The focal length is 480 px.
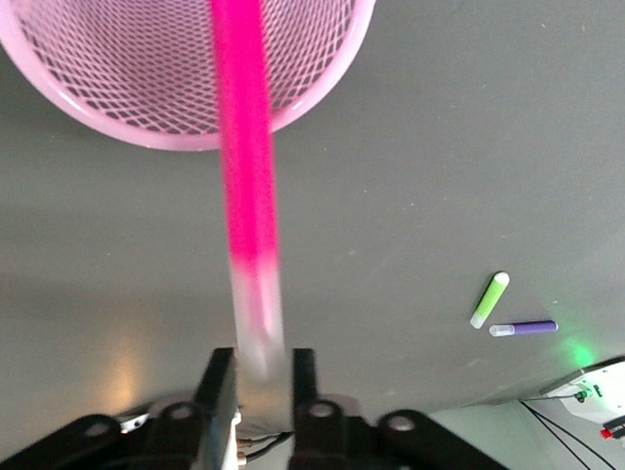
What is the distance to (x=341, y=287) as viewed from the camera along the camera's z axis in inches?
18.55

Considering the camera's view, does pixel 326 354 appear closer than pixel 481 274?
No

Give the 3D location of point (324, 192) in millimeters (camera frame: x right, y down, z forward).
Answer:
(8, -31, 340)

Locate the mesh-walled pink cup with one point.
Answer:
[145,127]

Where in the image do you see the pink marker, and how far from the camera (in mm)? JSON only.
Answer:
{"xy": [243, 138], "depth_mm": 115}

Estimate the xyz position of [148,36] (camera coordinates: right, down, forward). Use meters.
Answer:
(-0.057, -0.069, 0.161)

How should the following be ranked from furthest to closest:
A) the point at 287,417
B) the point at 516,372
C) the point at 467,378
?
the point at 516,372
the point at 467,378
the point at 287,417

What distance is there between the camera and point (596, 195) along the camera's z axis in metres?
0.44

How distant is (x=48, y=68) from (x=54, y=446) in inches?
3.51

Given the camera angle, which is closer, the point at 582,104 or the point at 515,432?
the point at 582,104

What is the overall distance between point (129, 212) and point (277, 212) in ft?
0.34

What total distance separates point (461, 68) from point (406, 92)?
0.03 meters

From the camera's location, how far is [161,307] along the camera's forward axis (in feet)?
1.37

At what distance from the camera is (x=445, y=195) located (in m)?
0.38

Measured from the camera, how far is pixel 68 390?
51.7cm

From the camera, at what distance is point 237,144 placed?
11.6cm

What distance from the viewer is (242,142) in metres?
0.12

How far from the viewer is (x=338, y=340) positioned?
0.59 m

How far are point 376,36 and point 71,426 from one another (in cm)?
21.7
